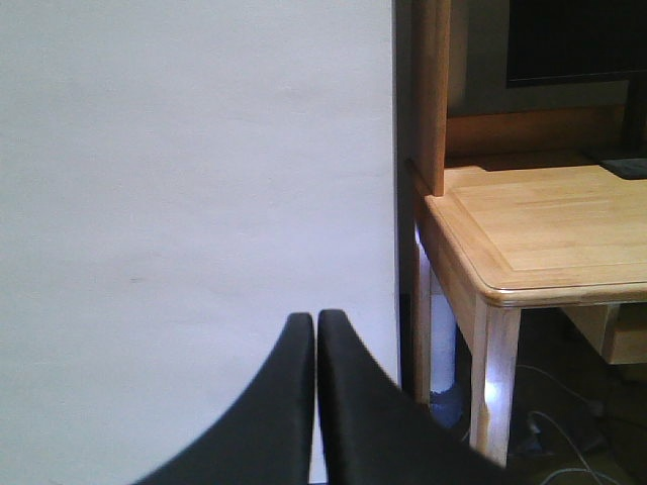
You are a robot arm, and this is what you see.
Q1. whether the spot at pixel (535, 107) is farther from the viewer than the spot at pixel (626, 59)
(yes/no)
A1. Yes.

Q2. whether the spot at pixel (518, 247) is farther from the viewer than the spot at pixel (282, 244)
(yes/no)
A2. No.

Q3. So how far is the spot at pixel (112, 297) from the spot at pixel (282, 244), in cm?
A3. 32.1 cm.

